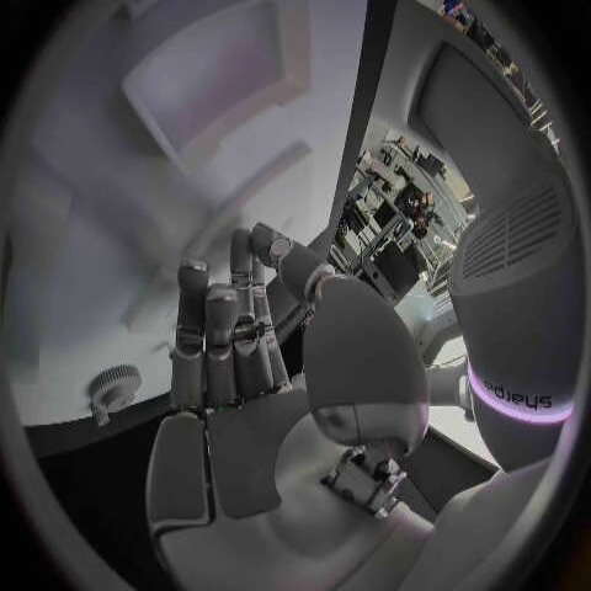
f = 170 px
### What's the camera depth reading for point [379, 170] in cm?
184.1 centimeters

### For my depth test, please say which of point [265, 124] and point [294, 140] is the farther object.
point [294, 140]

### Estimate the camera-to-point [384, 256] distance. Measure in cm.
113.5 centimeters

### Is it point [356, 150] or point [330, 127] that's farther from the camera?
point [356, 150]

